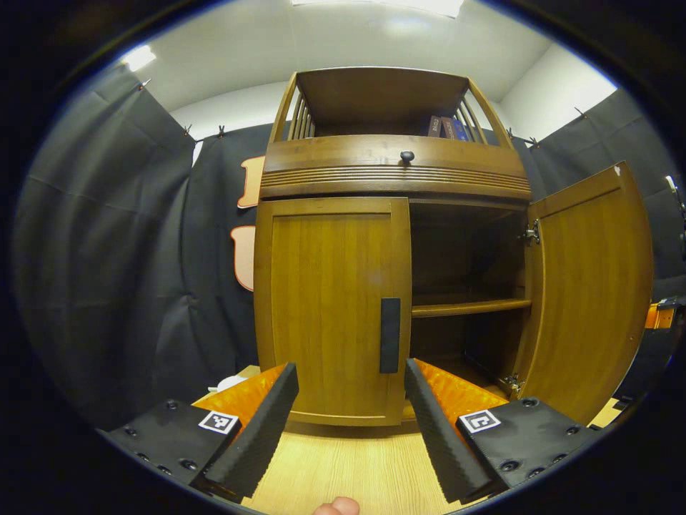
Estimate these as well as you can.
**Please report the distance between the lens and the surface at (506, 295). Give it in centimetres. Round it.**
44 centimetres

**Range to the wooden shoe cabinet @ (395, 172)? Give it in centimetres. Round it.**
39 centimetres

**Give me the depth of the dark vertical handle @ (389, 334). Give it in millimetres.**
337 millimetres

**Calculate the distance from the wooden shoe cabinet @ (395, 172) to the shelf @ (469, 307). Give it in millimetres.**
316 millimetres

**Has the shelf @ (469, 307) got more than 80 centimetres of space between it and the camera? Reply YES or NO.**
NO

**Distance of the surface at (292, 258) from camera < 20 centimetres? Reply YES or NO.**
NO

